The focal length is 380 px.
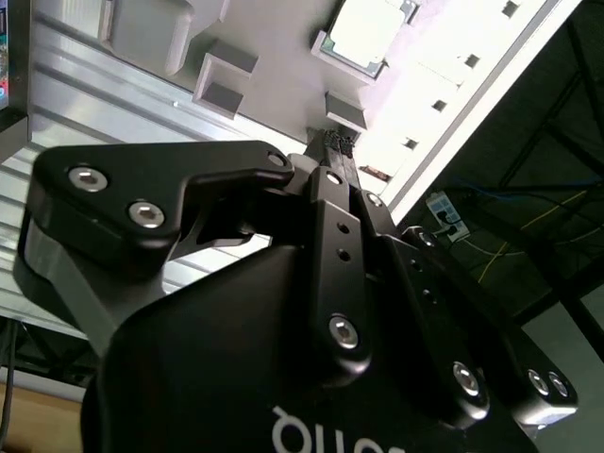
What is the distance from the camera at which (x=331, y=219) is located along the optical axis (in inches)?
3.99

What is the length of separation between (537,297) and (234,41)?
1762 millimetres

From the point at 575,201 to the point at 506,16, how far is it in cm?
133.3

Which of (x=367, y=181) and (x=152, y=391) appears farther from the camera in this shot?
(x=367, y=181)

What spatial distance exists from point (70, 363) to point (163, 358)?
2.185 m

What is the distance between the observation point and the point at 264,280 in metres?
0.082

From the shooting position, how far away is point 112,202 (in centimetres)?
7.3

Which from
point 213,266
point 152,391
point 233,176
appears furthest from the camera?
point 213,266

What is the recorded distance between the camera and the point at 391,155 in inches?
13.47

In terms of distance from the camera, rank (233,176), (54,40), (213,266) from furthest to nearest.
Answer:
(213,266) → (54,40) → (233,176)

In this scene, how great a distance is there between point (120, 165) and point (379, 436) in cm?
7.5

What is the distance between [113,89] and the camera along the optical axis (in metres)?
0.312

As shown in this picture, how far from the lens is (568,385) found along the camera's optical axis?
0.097 metres

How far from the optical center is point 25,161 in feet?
1.168

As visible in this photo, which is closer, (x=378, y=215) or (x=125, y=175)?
(x=125, y=175)

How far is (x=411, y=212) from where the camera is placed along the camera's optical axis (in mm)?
1390

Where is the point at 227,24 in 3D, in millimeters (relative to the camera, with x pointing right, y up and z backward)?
(-53, 148, -273)

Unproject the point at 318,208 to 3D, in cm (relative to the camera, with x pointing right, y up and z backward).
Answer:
(0.5, 0.5, -10.4)

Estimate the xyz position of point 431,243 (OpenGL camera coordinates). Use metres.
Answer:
(0.046, -0.006, -0.129)

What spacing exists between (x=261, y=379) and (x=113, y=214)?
0.041 metres

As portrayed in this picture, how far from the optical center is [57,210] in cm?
7.0

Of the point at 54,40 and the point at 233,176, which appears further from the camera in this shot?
the point at 54,40

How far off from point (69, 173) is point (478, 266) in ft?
5.409
